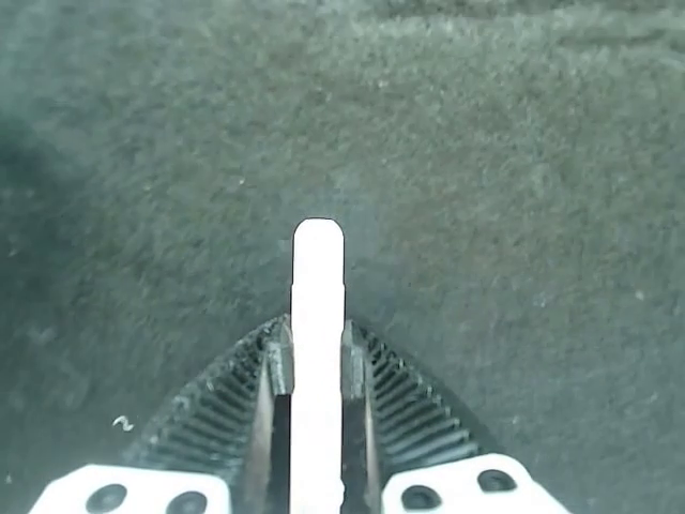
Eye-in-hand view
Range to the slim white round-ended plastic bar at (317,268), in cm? About 12.3 centimeters.
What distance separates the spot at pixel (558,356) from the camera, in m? About 0.137 meters.
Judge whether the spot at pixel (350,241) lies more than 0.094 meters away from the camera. Yes.
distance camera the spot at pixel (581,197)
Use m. About 0.126 meters.
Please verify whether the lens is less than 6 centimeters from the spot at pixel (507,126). No.
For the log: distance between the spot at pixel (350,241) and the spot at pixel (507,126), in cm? About 4.9 centimeters.
